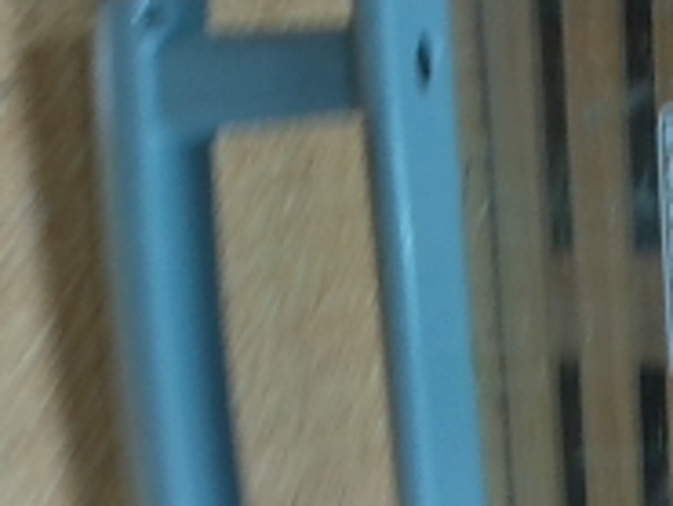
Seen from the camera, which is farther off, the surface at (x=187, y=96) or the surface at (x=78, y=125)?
the surface at (x=78, y=125)
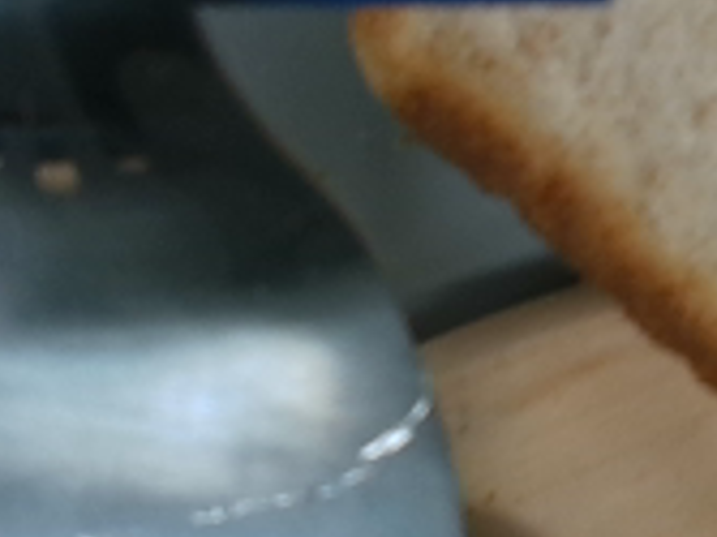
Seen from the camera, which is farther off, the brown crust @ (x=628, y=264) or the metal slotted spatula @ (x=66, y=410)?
the brown crust
